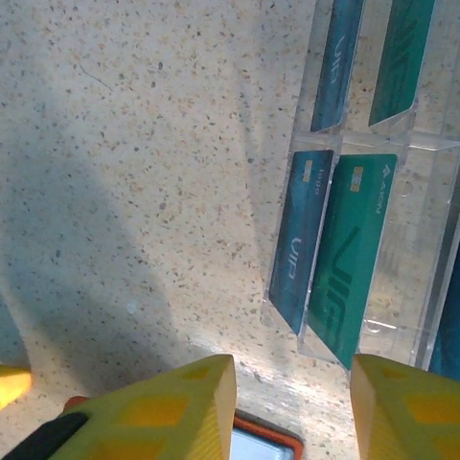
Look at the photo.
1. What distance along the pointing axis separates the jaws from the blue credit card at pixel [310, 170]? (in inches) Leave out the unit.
4.5
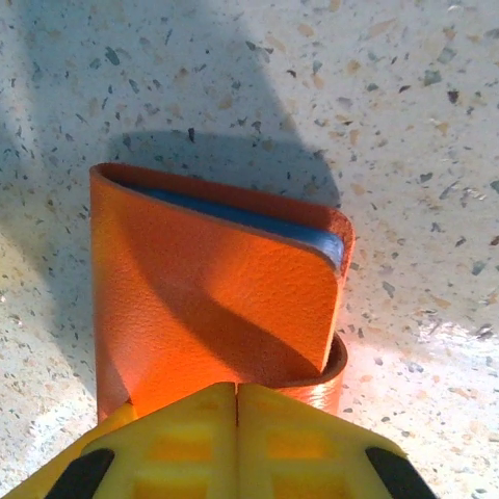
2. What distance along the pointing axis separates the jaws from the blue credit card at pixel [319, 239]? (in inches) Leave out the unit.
0.7
